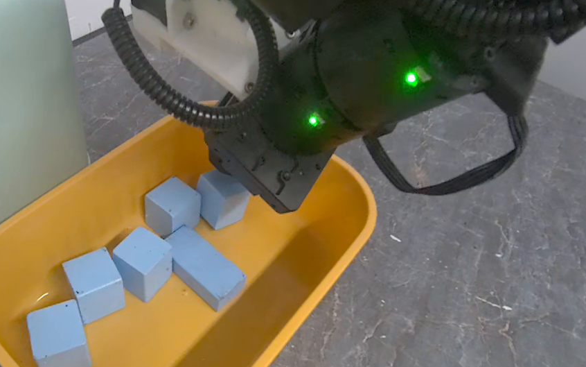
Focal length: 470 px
[request] Which is the closer of the two, the point at (240, 337) or the point at (433, 156)?
[reply] the point at (240, 337)
[request] Which is the closer of the two, the point at (542, 202) or the point at (273, 330)?
[reply] the point at (273, 330)
[request] Which is the closer of the two, the point at (460, 61) or the point at (190, 306)?
[reply] the point at (460, 61)
[request] Tell me how far into the scene the point at (95, 146) sits, measured from the camera.
[reply] 39.6 centimetres.
